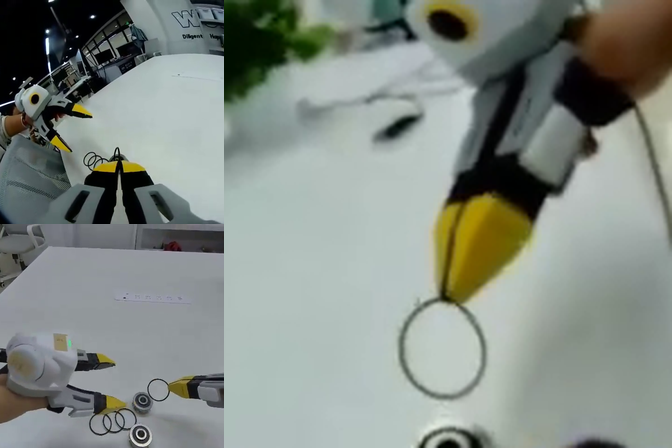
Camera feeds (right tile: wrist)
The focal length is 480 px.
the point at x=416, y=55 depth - 147.2 centimetres
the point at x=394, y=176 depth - 55.4 centimetres
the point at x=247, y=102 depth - 76.9 centimetres
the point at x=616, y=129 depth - 59.6 centimetres
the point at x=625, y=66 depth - 24.6 centimetres
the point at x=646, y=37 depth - 24.4 centimetres
